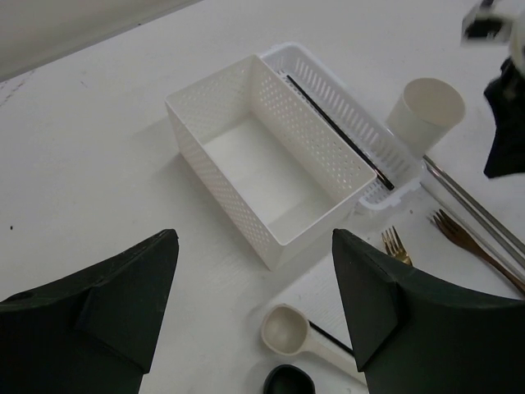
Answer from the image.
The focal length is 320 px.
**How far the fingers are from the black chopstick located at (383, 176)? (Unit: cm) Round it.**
31 cm

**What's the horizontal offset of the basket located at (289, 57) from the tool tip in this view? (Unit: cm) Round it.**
4 cm to the right

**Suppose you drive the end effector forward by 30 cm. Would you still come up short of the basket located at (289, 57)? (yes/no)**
Yes

